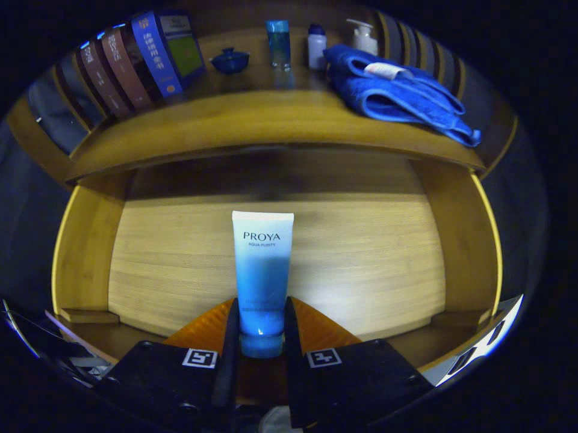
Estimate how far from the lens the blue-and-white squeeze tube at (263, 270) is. 11.2 centimetres
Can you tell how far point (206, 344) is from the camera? 6.9 centimetres
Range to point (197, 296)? 18.0 centimetres
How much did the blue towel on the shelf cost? Can't tell from the photo.
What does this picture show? A fisheye view shows a gripper with a blue-and-white PROYA tube between its jaws in front of a wooden shelf, with books, bottles, a small blue pot and a blue towel on the level above.
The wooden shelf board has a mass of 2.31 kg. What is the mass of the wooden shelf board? 2.31 kg
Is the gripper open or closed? It appears closed around the tube.
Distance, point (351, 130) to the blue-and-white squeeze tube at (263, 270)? 13.6 centimetres
